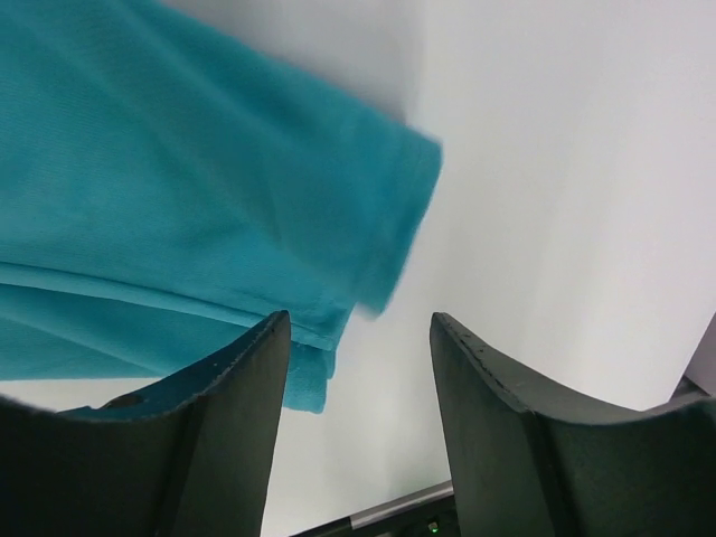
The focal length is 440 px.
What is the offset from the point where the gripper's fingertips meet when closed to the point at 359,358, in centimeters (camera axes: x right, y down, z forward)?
(-0.2, 3.6, 11.0)

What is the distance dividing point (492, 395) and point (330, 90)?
0.450 ft

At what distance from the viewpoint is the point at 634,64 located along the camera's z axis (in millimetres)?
217

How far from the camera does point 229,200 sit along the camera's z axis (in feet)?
0.580

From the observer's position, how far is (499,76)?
0.197m

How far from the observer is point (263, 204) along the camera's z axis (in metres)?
0.182

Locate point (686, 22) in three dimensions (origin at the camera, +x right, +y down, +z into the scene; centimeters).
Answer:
(15.7, -12.0, 21.4)

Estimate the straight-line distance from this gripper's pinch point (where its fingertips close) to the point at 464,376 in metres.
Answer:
0.055

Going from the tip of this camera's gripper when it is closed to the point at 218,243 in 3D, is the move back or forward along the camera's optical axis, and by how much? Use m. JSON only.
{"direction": "forward", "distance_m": 0.037}

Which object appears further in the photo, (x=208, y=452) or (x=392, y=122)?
(x=392, y=122)

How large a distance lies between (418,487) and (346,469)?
7.9 cm

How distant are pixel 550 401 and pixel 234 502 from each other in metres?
0.064

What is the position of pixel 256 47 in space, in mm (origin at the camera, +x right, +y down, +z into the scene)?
(-40, -81, 160)

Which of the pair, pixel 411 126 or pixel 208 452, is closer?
pixel 208 452

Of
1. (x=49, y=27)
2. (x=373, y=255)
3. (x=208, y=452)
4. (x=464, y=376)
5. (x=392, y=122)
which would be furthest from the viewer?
(x=373, y=255)

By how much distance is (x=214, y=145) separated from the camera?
0.543ft

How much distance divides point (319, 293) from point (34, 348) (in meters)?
0.124

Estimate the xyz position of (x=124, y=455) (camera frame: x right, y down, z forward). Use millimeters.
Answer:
(-28, 21, 49)

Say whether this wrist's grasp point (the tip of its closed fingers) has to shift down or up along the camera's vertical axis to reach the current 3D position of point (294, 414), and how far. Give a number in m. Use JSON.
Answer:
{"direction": "down", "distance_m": 0.072}

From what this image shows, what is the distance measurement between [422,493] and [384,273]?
228mm

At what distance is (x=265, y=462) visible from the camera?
11.3 cm

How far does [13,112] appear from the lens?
14.3 centimetres

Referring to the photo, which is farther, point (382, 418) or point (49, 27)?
point (382, 418)

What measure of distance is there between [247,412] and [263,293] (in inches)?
4.51

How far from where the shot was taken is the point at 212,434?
0.074m

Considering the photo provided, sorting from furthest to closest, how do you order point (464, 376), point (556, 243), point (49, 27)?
point (556, 243) > point (49, 27) > point (464, 376)

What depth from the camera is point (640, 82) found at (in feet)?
0.732
